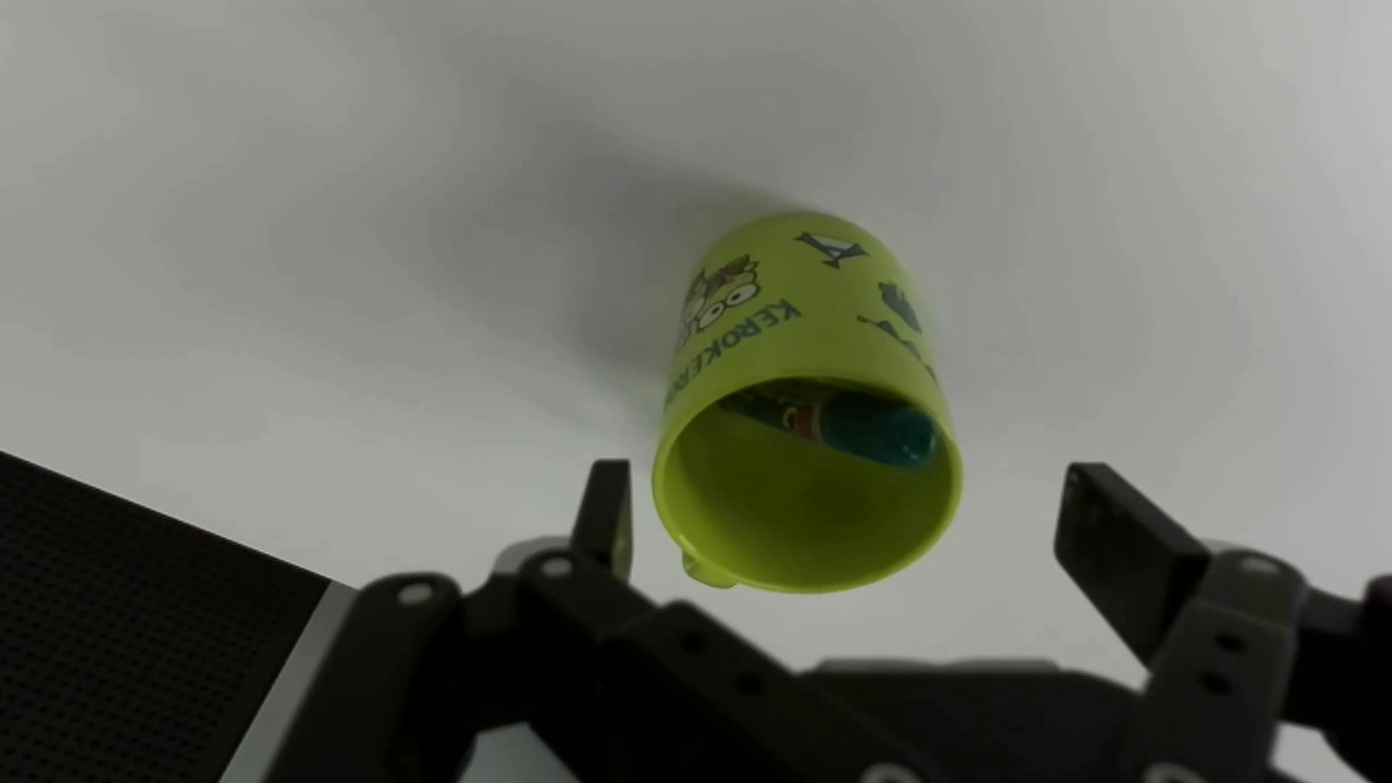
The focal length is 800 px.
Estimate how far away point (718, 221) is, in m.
0.27
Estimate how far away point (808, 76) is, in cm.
24.3
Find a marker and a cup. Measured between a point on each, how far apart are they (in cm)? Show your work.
Marker: pixel (875, 429), depth: about 19.8 cm
Cup: pixel (810, 317), depth: about 21.3 cm
Offset in the image plane: about 3.3 cm
Depth offset = 21.3 - 19.8 = 1.5 cm
Total distance = sqrt(offset in the image plane^2 + depth offset^2) = sqrt(3.3^2 + 1.5^2) = 3.6 cm
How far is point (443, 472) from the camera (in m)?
0.36
